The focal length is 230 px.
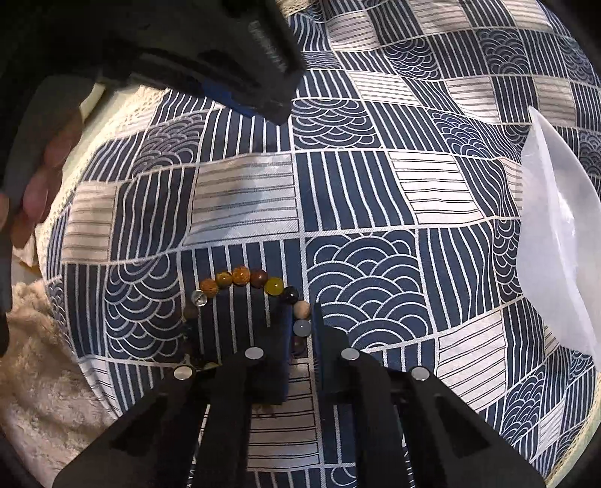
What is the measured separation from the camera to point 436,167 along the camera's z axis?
0.163 metres

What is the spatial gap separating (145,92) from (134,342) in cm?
27.3

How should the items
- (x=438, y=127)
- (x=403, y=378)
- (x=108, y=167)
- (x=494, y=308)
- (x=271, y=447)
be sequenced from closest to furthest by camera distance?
(x=403, y=378), (x=271, y=447), (x=494, y=308), (x=108, y=167), (x=438, y=127)

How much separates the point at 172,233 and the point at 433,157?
0.713 feet

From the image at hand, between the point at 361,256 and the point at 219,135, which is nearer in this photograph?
the point at 361,256

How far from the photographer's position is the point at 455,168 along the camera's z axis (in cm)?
16.4

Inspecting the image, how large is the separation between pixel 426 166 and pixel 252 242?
15.1cm

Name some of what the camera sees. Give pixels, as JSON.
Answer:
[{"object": "beaded bracelet", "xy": [240, 280]}]

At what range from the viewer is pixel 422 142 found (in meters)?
0.173

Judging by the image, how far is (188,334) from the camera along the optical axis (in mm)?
120

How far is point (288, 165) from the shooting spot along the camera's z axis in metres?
0.159

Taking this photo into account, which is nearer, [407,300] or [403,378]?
[403,378]

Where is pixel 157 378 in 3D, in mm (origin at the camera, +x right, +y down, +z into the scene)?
(-90, 82, 111)

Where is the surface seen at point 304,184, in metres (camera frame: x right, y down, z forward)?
(0.003, -0.044, 0.153)

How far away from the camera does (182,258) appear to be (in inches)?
5.21

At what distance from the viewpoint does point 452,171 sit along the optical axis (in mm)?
163

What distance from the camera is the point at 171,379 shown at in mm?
61

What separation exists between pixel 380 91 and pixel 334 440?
312 millimetres
